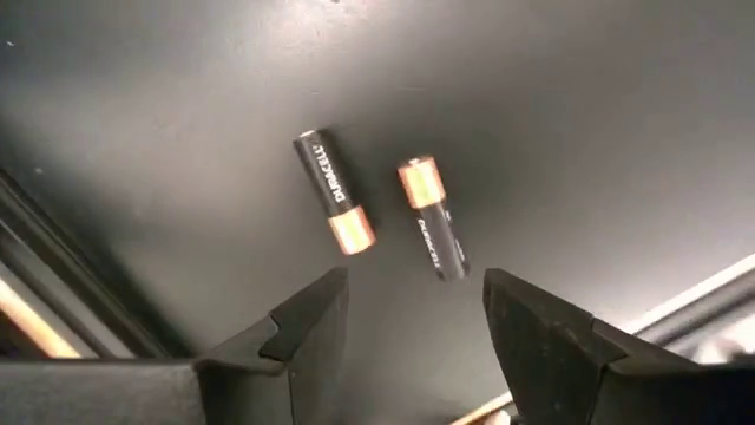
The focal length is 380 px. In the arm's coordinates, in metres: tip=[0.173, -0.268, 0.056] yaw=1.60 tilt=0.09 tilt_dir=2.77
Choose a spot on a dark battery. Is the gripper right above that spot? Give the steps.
Dark battery: pixel (347, 217)
Where the gripper would land: (399, 221)
Gap right in the image ≈ -0.022 m
Gap up in the image ≈ 0.005 m
Image right, in the arm's axes = (cos(yaw), sin(yaw)) = (cos(1.60), sin(1.60)) = (-0.029, 1.000)
Image up, in the arm's axes = (-sin(yaw), cos(yaw)) = (-1.000, -0.029)
Move = gap right × image right + gap up × image up = -0.022 × (-0.029, 1.000) + 0.005 × (-1.000, -0.029) = (-0.004, -0.022) m
Goal = tip + move = (0.173, -0.268) + (-0.004, -0.022) = (0.169, -0.290) m
Distance to move = √((-0.004)² + (-0.022)²) = 0.022 m
Lined up (within 0.02 m)? 0.022 ≥ 0.02, so no
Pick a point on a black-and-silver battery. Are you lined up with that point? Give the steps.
Black-and-silver battery: pixel (418, 170)
Where the gripper would land: (399, 221)
Gap right in the image ≈ 0.007 m
Gap up in the image ≈ 0.025 m
Image right, in the arm's axes = (cos(yaw), sin(yaw)) = (cos(1.60), sin(1.60)) = (-0.029, 1.000)
Image up, in the arm's axes = (-sin(yaw), cos(yaw)) = (-1.000, -0.029)
Move = gap right × image right + gap up × image up = 0.007 × (-0.029, 1.000) + 0.025 × (-1.000, -0.029) = (-0.025, 0.006) m
Goal = tip + move = (0.173, -0.268) + (-0.025, 0.006) = (0.148, -0.262) m
Distance to move = √((-0.025)² + 0.006²) = 0.026 m
Lined up (within 0.02 m)? 0.026 ≥ 0.02, so no
